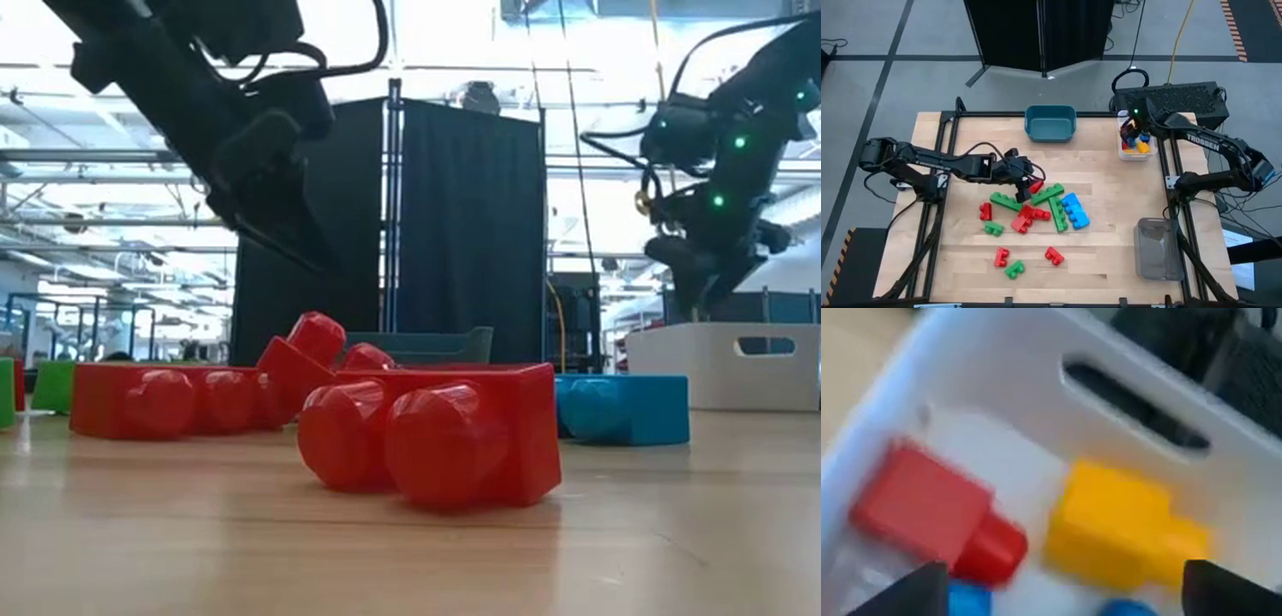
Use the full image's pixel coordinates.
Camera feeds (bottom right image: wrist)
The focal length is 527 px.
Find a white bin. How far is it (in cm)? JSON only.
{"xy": [979, 310], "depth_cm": 15.8}
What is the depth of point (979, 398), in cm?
21.9
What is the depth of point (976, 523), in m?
0.18
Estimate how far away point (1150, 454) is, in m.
0.20
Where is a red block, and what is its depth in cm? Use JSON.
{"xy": [926, 505], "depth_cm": 17.5}
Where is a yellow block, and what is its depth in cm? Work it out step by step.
Location: (1118, 527)
Opposite edges: (1108, 589), (1151, 481)
Apparent span = √((1151 - 1108)² + (589 - 481)²) = 116 px
Actual span ≈ 4.7 cm
Depth = focal length × actual span / apparent span = 527 × 4.7 / 116 = 21.4 cm
